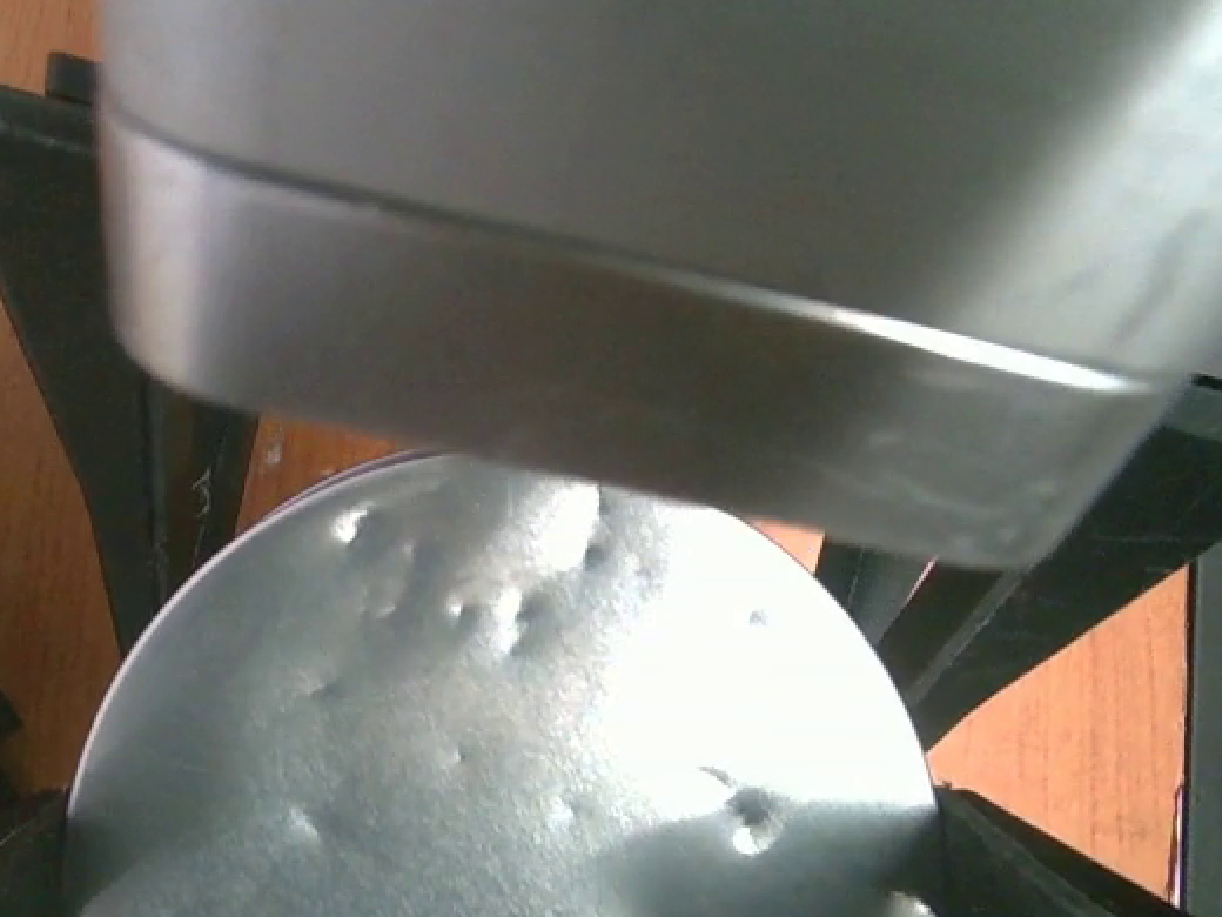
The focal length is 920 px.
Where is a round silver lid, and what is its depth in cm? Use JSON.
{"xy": [499, 772], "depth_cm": 8.5}
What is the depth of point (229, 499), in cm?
13.3
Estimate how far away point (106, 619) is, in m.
0.187
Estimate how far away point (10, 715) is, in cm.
17.8
